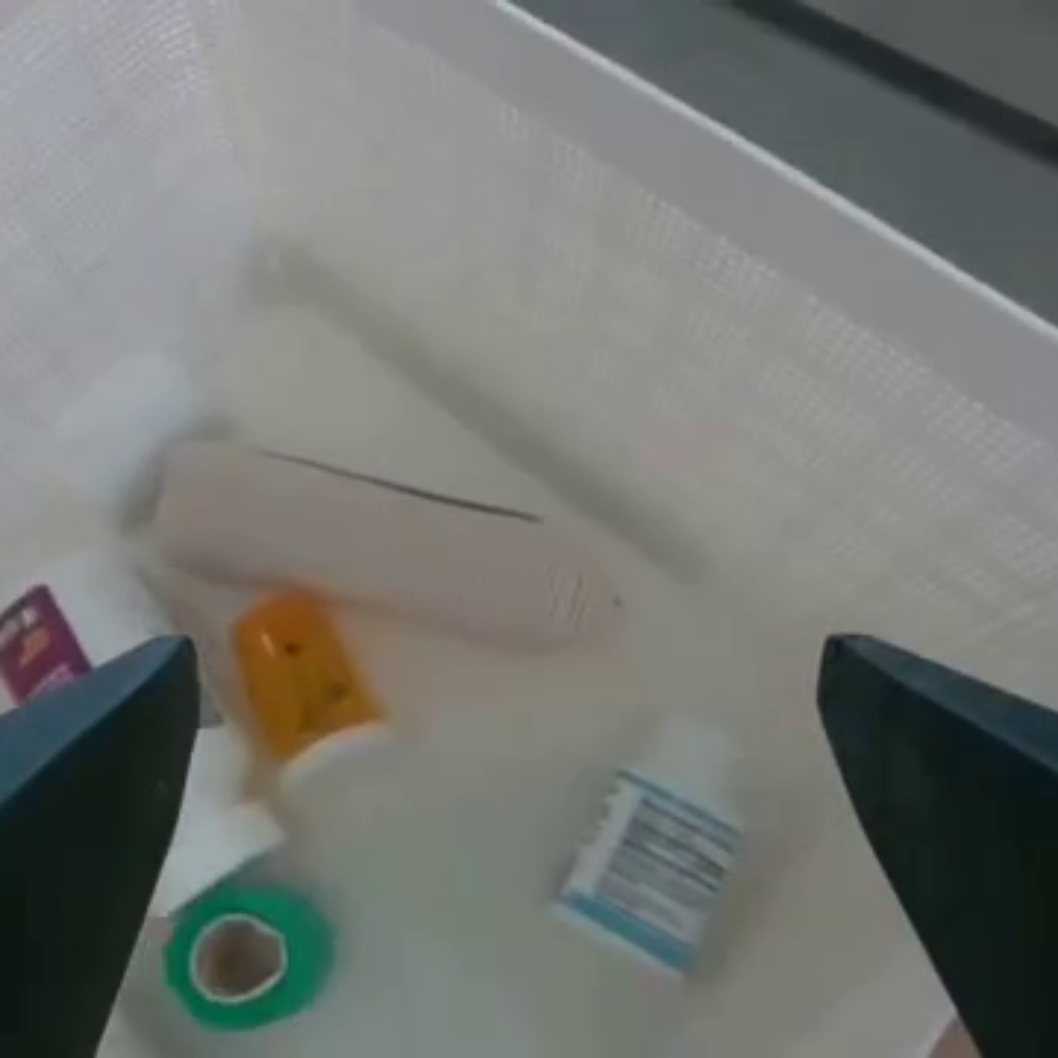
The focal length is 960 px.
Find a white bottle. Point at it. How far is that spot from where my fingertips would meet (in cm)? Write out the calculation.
Where the fingertips would meet: at (539, 693), depth ≈ 10.9 cm
White bottle: at (656, 862), depth ≈ 35.6 cm
Forward = object depth - fingertip depth = 35.6 - 10.9 = 24.7 cm
Right of the fingertips ≈ 6.8 cm
Down from the fingertips ≈ 10.6 cm
Total distance = √(forward² + right² + down²) = √(24.7² + 6.8² + 10.6²) = 27.7 cm
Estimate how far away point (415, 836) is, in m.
0.374
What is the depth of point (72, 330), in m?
0.344
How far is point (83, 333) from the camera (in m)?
0.348
